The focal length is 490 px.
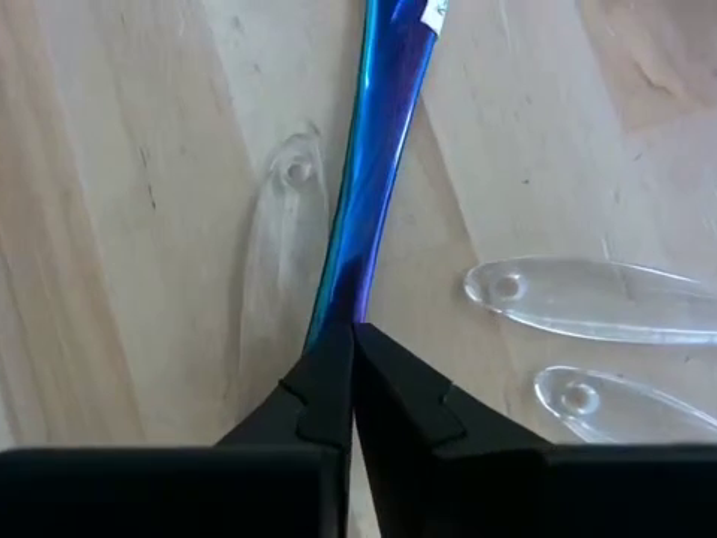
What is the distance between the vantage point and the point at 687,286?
0.343 feet

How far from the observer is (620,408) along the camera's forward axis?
10.3cm

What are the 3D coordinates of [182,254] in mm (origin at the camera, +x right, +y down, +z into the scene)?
(-37, -3, 100)

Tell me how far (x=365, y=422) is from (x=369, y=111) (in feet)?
0.197

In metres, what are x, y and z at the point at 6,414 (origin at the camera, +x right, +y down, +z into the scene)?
(-0.075, 0.031, 0.097)

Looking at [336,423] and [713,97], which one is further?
[713,97]

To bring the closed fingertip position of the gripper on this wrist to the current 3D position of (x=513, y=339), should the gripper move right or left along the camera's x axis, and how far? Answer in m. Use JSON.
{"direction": "right", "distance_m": 0.030}

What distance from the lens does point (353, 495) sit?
0.329 feet

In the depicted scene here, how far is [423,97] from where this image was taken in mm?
103

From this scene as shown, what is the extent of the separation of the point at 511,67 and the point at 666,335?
0.063 meters

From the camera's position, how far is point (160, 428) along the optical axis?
9.8 cm

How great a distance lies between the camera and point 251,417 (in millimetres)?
64

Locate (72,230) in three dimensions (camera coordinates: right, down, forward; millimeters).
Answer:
(-61, -8, 99)

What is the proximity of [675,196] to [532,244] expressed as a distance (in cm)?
3.1

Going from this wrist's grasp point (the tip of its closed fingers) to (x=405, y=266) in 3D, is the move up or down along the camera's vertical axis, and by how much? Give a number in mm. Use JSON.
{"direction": "up", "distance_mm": 19}

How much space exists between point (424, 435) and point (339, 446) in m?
0.011

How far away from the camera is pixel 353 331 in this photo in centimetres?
10.1

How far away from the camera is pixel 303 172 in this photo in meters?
0.102

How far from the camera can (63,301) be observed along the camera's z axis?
9.8 cm

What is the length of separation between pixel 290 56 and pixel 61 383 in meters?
0.085

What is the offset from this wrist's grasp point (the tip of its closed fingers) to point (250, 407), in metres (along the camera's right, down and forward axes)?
(-0.023, 0.011, -0.010)

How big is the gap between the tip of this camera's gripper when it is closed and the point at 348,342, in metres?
0.016

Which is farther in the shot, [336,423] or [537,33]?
[537,33]

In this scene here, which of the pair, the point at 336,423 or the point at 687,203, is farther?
the point at 687,203
